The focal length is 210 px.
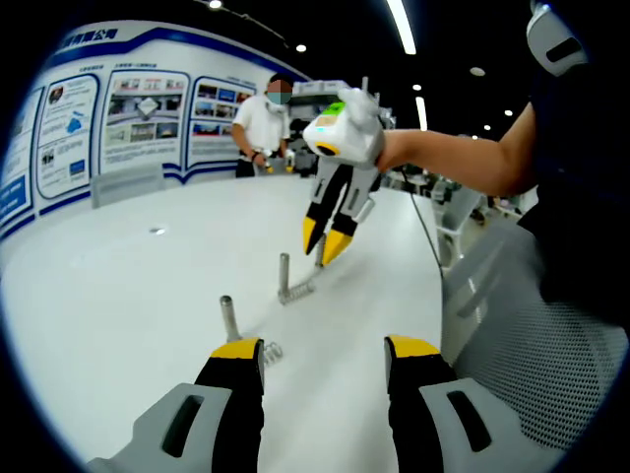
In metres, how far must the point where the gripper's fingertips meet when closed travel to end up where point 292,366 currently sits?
0.08

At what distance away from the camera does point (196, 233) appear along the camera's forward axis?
1.341 ft

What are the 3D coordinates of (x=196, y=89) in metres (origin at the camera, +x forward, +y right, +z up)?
(1.463, -1.305, 1.606)

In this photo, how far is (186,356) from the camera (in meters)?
0.15

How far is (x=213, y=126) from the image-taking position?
1.86 metres

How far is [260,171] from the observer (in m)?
1.40

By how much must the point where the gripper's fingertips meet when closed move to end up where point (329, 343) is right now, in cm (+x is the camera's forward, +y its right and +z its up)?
(8.6, 0.6, -4.8)

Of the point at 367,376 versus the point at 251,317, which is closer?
the point at 367,376

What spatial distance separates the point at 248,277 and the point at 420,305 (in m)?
0.26

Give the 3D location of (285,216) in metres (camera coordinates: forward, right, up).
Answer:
(0.587, -0.098, 0.073)

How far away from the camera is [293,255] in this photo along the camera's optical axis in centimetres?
37.3

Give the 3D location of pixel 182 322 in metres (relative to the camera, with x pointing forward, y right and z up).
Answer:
(0.186, -0.156, -0.092)

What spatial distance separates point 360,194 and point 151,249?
0.39m

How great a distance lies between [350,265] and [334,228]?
0.14 meters

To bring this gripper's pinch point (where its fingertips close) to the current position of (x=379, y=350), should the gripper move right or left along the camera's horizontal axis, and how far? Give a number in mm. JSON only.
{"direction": "right", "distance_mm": 60}

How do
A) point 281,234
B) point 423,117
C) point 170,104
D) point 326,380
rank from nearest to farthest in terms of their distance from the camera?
point 326,380
point 281,234
point 170,104
point 423,117

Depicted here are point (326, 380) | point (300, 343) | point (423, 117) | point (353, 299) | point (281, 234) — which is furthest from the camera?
point (423, 117)

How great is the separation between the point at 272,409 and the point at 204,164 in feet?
8.02

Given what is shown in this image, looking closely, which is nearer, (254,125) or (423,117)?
(254,125)

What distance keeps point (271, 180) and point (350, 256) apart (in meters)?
0.99

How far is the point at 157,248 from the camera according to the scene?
0.32m

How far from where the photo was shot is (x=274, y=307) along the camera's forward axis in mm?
242

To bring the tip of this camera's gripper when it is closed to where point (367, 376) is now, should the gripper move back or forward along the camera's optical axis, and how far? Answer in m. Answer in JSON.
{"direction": "forward", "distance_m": 0.049}

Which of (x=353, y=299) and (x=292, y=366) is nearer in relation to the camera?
(x=292, y=366)

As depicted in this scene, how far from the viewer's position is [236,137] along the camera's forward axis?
1293 millimetres

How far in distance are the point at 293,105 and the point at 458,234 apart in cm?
286.5

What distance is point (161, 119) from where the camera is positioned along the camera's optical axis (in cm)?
131.7
